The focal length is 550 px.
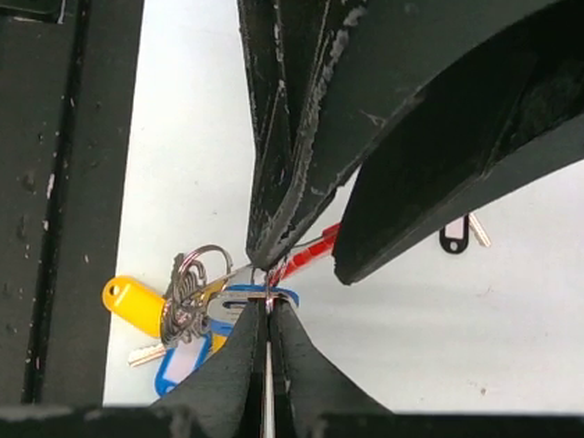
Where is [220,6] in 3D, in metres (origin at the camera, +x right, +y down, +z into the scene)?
(-0.051, -0.149, 0.388)

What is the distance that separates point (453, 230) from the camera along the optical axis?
38.9cm

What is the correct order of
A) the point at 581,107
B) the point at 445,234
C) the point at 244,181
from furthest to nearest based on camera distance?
1. the point at 445,234
2. the point at 244,181
3. the point at 581,107

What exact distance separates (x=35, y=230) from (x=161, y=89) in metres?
0.122

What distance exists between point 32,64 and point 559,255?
15.28 inches

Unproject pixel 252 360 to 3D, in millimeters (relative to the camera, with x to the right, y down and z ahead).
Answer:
(-7, 26, 98)

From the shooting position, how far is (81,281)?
317 millimetres

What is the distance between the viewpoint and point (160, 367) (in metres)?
0.312

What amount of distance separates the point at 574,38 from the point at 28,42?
0.339 m

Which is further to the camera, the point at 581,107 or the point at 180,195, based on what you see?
the point at 180,195

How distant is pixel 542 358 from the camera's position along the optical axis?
0.383 metres

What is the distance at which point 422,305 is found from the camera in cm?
36.9

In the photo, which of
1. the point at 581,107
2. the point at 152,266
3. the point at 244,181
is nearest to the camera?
the point at 581,107

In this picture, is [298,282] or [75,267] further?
[298,282]

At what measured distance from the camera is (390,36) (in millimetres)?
78

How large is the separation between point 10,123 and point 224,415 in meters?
0.309

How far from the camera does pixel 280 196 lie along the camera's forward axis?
118mm

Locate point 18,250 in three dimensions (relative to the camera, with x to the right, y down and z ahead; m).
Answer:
(-0.158, 0.018, 0.306)

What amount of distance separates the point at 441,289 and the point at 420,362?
52mm

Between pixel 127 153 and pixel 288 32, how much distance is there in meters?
0.261

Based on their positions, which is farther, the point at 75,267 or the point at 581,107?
the point at 75,267

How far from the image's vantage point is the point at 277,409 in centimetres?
7.9

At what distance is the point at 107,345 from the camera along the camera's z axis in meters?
0.311
